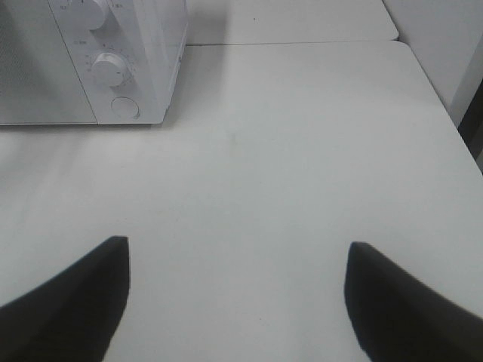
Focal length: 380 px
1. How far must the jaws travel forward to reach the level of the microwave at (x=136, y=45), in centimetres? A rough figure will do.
37 centimeters
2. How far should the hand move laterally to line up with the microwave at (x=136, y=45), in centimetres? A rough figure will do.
Left: 12 centimeters
